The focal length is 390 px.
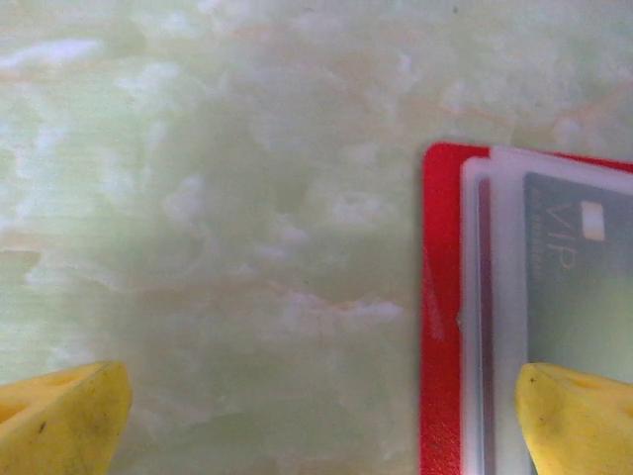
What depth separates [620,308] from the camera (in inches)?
4.53

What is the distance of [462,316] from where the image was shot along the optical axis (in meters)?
0.114

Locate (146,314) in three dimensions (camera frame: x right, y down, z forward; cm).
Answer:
(-4.7, 2.1, 10.7)

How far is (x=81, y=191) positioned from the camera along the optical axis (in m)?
0.111

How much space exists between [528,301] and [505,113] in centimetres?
6.3

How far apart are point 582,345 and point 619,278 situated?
2.5cm

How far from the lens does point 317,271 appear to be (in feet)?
0.374

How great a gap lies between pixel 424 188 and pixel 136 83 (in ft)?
0.310

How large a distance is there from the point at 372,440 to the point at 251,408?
0.114ft

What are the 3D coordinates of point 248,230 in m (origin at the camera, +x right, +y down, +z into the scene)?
(-0.020, -0.002, 0.114)

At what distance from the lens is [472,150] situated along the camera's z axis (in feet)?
0.408

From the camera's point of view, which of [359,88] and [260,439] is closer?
[260,439]

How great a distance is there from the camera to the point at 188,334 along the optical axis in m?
0.107

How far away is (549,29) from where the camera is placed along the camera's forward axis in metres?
0.138

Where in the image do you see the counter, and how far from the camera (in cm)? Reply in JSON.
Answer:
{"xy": [246, 198], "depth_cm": 11.6}

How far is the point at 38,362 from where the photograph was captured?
0.102 meters
